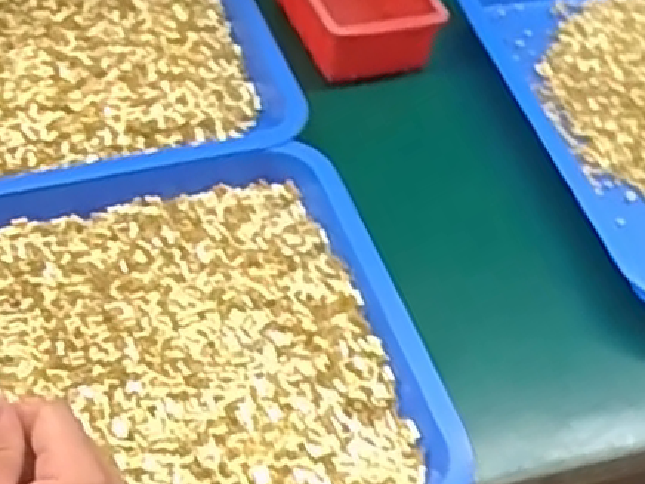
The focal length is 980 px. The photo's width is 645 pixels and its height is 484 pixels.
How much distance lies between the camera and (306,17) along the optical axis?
77.6cm

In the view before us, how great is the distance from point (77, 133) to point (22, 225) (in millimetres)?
89

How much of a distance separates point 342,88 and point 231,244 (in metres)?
0.20

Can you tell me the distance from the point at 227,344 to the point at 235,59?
26.9cm

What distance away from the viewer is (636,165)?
2.434ft

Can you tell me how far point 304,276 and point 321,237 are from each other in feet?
0.11

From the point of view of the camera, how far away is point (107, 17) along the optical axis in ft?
2.55

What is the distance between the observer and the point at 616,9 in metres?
0.85

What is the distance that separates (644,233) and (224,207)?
290mm

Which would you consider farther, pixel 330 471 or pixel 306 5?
pixel 306 5

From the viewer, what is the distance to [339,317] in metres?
0.61

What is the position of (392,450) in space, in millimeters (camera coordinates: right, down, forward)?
(39, 119, 565)

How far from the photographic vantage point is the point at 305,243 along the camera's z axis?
0.65m

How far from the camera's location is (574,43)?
2.723ft

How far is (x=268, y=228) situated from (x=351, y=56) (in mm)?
190

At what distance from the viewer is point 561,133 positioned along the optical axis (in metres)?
0.78

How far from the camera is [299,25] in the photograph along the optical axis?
2.592 feet

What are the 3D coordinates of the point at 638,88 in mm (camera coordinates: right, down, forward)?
(231, -113, 769)

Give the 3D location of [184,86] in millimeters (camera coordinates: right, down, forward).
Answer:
(-104, -116, 724)
